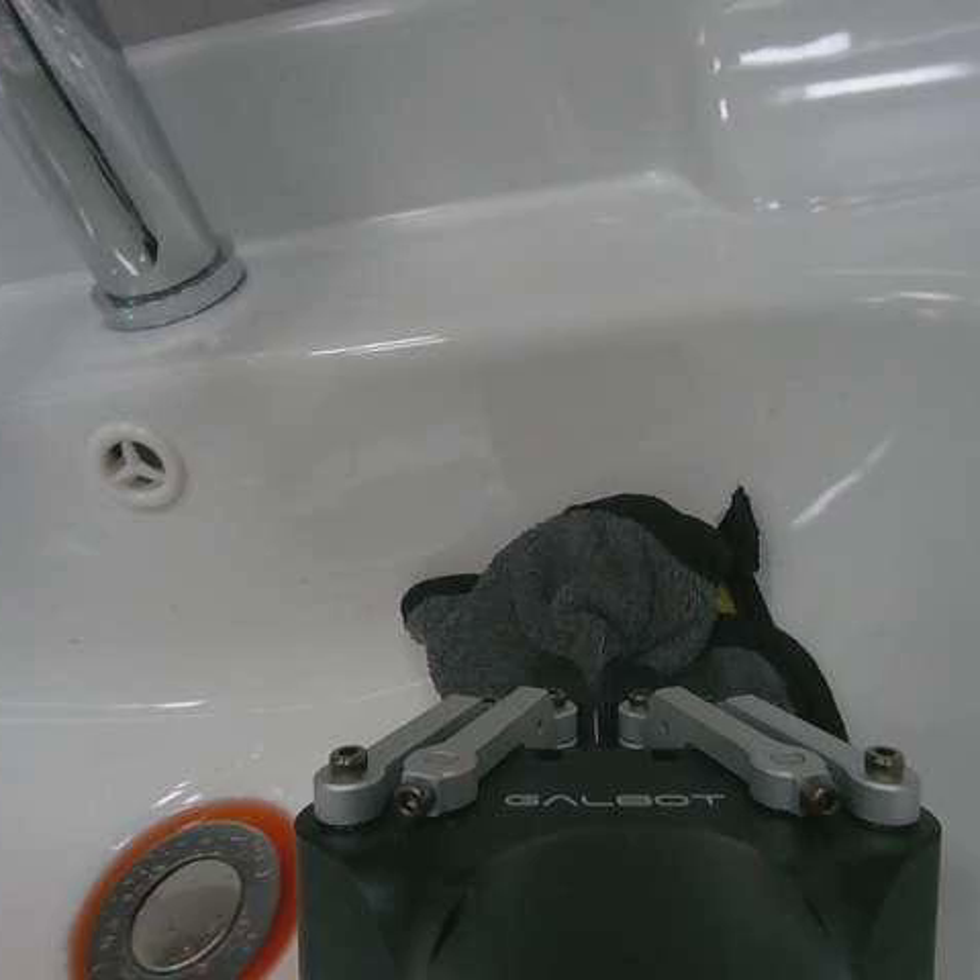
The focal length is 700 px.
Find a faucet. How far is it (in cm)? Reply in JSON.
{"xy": [90, 164], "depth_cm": 21.8}
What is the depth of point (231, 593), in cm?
25.6
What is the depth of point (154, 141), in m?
0.222
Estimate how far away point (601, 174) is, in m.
0.260
